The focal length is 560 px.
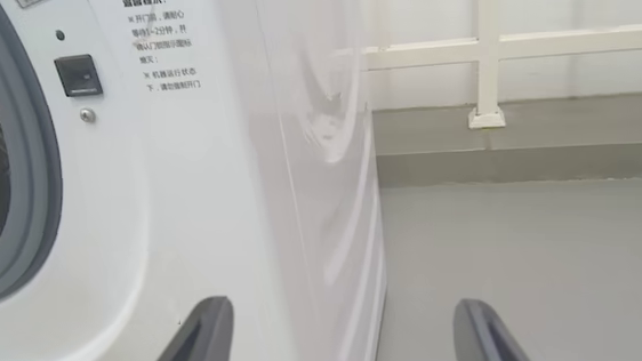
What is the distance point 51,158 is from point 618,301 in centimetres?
72.9

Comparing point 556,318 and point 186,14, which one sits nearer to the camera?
point 186,14

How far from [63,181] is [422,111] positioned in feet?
3.44

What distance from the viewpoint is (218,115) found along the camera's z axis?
0.29m

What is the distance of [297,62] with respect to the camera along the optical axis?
39.5cm

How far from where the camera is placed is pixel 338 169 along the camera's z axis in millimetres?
512

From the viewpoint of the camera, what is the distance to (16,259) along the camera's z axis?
39.1 centimetres

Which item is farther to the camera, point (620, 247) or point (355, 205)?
point (620, 247)

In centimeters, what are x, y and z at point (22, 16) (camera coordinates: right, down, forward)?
(-15.9, -8.6, 31.3)

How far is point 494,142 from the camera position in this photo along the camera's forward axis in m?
1.13

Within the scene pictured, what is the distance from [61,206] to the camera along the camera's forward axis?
1.203 ft

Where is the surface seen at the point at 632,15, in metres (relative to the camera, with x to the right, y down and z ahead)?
(0.595, -0.314, 1.122)

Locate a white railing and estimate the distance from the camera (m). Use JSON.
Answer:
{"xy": [626, 37], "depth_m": 1.092}

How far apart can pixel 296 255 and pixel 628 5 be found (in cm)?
103.4

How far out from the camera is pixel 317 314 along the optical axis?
0.42 metres

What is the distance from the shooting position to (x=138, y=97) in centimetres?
29.8

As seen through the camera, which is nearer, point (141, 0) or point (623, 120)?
point (141, 0)

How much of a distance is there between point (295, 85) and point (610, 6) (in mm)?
961
